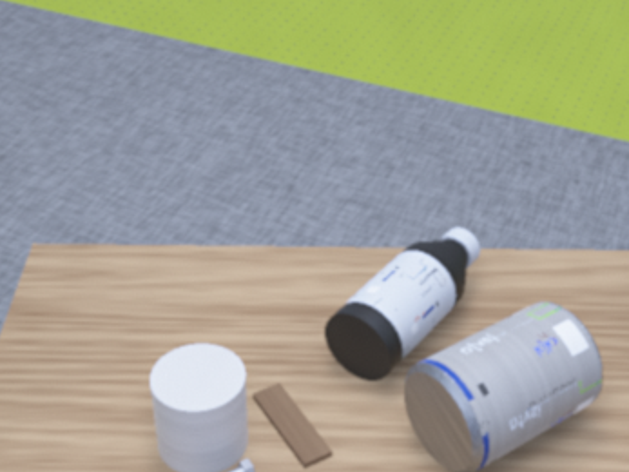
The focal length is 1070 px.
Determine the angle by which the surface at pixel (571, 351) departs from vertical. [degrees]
About 53 degrees.
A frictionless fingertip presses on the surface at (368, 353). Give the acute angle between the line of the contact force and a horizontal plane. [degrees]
About 0 degrees.
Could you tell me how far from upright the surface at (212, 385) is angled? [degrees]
About 90 degrees.
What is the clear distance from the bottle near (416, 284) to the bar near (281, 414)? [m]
About 0.042 m.
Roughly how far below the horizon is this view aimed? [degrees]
About 37 degrees.
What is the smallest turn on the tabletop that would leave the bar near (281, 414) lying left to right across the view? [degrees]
About 60 degrees.
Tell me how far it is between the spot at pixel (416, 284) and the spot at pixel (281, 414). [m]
About 0.128 m.
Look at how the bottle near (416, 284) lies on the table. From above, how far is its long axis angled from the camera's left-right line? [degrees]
About 53 degrees.
